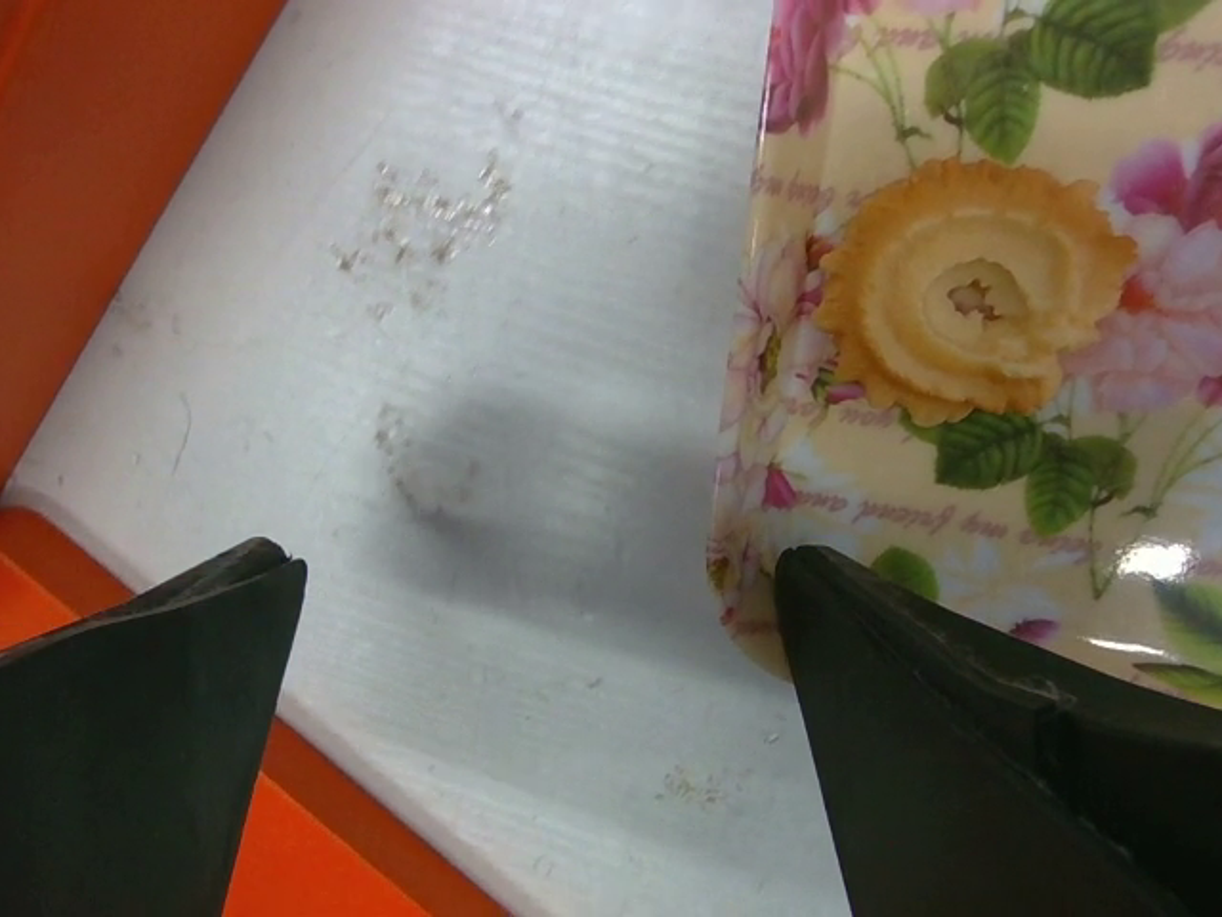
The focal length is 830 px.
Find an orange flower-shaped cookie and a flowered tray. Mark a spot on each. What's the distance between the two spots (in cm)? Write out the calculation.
Orange flower-shaped cookie: pixel (976, 268), depth: about 12.5 cm
Flowered tray: pixel (1043, 411), depth: about 12.8 cm
Difference in the image plane: about 2.5 cm
Depth difference = 12.8 - 12.5 = 0.3 cm
Total distance = sqrt(difference in the image plane^2 + depth difference^2) = sqrt(2.5^2 + 0.3^2) = 2.5 cm
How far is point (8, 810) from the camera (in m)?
0.070
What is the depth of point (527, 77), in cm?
14.2
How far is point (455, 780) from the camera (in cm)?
18.8
